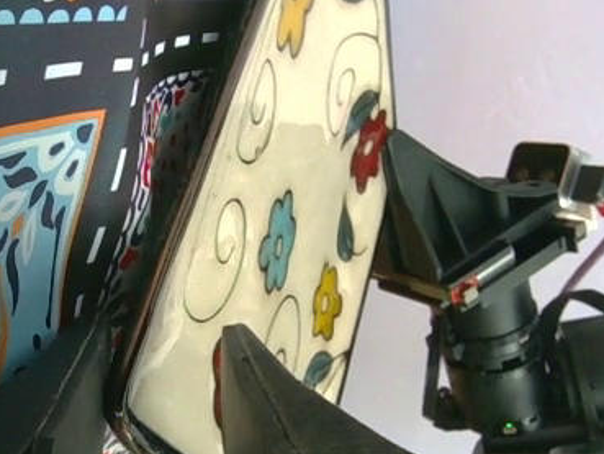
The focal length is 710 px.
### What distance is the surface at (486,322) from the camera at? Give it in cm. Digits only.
42.2

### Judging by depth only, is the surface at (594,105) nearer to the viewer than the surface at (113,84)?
No.

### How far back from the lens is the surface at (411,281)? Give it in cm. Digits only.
40.9

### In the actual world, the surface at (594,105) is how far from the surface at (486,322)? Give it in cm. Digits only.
33.1

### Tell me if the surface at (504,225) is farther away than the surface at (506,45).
No.

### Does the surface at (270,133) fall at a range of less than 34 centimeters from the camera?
Yes.

